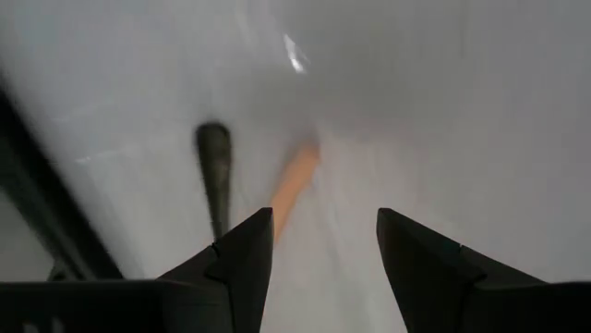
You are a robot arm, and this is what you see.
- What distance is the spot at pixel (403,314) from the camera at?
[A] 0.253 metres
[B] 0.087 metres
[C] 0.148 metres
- [B]
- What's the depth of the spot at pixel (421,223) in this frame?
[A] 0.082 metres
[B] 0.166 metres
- [B]
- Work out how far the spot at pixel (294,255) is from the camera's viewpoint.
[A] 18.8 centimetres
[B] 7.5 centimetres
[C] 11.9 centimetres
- [A]
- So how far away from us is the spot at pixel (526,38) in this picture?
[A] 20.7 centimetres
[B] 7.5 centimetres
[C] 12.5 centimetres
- [C]
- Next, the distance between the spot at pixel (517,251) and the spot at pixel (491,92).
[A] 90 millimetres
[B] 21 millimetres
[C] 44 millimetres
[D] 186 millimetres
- [A]
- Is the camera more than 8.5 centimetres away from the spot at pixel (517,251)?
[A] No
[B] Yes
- [B]
